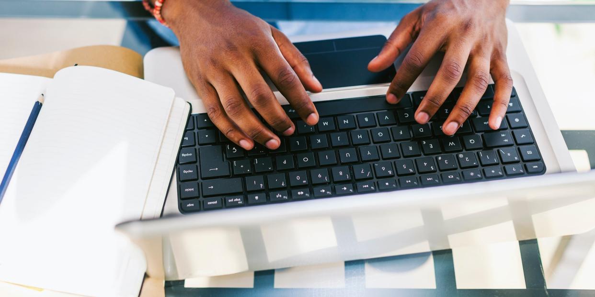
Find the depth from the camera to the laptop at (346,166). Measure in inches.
14.1in
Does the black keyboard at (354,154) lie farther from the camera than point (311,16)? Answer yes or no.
no
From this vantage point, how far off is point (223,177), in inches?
14.1in
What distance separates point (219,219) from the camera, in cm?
24.4cm
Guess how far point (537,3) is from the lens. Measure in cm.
50.2cm
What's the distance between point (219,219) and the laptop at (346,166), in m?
0.141m
